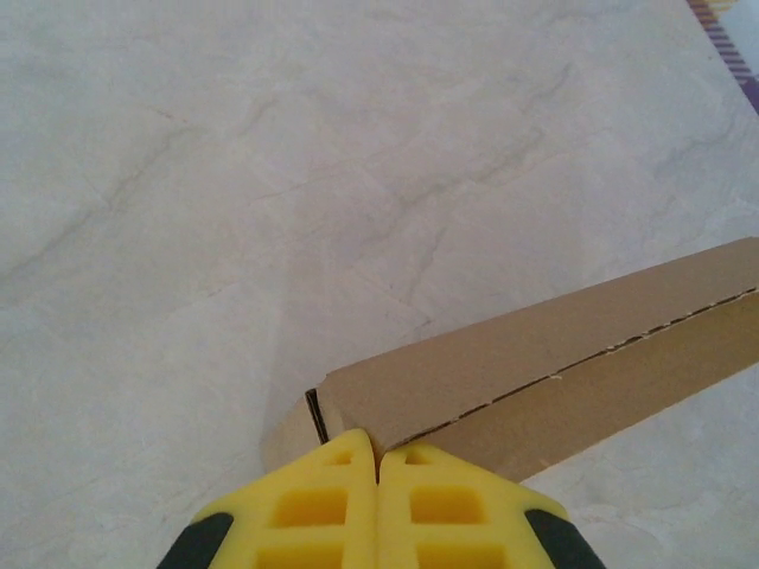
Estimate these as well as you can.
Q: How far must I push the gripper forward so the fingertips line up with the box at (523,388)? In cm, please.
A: Approximately 1.7 cm
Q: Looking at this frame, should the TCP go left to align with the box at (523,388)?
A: No
